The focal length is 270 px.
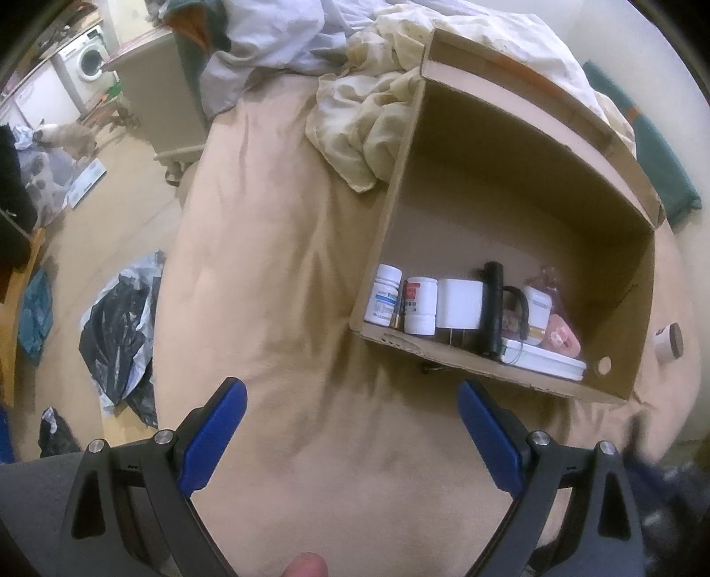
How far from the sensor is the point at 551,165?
16.6 centimetres

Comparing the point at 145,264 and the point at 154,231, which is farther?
the point at 154,231

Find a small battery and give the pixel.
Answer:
(428, 367)

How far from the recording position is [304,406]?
202 mm

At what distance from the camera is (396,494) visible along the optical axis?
186 mm

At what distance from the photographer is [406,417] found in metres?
0.21

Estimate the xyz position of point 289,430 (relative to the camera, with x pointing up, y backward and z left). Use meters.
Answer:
(-0.102, -0.195, 0.049)

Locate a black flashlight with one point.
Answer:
(493, 311)

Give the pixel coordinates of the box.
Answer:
[639,284]

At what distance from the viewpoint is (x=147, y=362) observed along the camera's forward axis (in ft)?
1.46

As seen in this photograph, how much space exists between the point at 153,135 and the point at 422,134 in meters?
0.88

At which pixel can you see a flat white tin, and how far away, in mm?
(544, 357), 200 mm

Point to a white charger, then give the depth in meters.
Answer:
[459, 304], 0.218 meters

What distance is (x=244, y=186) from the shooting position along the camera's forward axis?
26.0 centimetres

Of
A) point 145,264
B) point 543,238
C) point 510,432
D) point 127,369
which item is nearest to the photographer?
point 510,432

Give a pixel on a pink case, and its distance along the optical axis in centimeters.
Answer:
(564, 335), 21.2 centimeters

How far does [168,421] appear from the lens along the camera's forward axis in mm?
182

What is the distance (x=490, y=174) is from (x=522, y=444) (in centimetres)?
25.2

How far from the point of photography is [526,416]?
217 mm

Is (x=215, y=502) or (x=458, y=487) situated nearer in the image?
(x=215, y=502)

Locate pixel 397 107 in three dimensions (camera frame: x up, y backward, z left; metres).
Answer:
(0.200, -0.226, -0.046)

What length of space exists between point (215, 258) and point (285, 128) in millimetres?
197

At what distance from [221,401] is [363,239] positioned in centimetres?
20.1
